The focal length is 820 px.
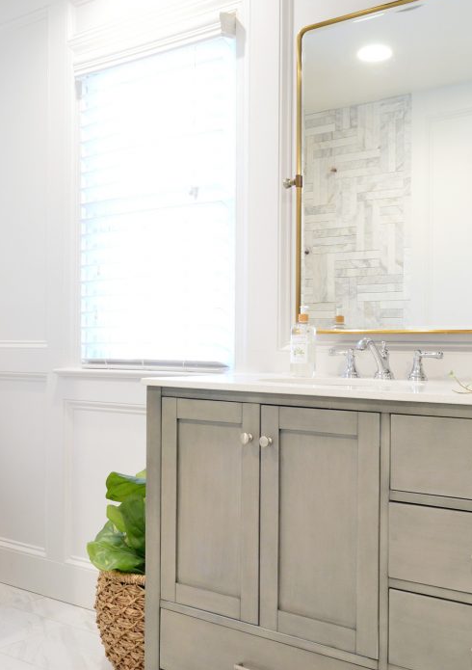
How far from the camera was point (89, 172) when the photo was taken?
10.0 ft

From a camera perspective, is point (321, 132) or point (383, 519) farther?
point (321, 132)

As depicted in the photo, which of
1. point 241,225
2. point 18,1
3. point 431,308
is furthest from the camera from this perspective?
point 18,1

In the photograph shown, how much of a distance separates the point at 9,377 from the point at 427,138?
1946mm

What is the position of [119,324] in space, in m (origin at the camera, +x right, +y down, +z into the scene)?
(-0.42, -0.04, 2.94)

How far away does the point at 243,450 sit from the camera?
187 centimetres

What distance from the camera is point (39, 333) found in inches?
126

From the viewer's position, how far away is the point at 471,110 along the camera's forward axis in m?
2.09

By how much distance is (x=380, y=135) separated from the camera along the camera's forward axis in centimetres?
224

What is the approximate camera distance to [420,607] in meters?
1.60

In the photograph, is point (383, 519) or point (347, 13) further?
point (347, 13)

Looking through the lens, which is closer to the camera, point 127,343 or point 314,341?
point 314,341

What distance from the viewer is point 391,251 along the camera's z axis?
7.28 ft

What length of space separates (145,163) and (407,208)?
3.49 feet

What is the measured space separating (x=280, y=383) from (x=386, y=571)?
56cm

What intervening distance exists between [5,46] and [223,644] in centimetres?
256

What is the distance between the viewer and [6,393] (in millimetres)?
3332

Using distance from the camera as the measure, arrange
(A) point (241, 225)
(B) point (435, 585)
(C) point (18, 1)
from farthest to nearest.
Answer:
(C) point (18, 1) > (A) point (241, 225) > (B) point (435, 585)

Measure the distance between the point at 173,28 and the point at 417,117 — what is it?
1.02 metres

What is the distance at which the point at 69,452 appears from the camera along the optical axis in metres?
3.08

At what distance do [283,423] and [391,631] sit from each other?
484 mm

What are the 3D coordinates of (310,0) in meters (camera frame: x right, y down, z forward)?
(0.22, -0.97, 2.44)

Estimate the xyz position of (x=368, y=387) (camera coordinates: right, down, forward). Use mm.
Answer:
(290, 115, 1806)
